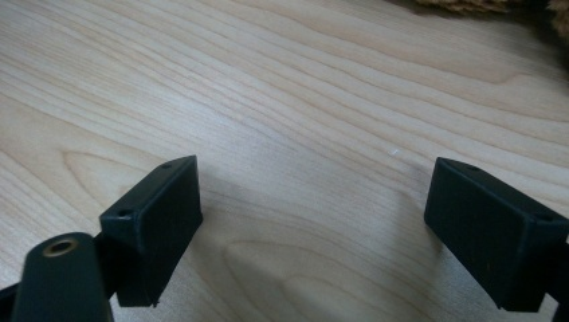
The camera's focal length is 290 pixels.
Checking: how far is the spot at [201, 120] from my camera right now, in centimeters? 12.5 centimetres
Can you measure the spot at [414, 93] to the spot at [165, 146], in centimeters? 11.1 centimetres
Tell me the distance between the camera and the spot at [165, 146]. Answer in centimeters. 12.0 centimetres
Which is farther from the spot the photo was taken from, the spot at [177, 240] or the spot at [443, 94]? the spot at [443, 94]
